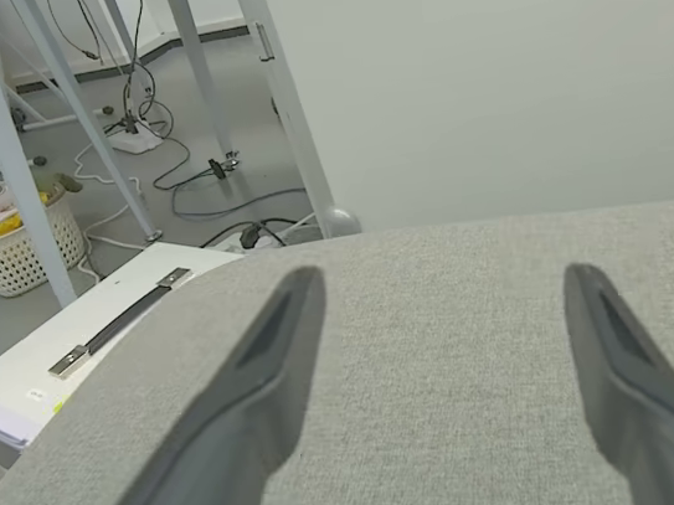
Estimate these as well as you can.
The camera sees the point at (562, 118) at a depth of 539 mm.
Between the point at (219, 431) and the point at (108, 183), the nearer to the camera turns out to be the point at (219, 431).
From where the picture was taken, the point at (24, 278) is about 1272 mm away.
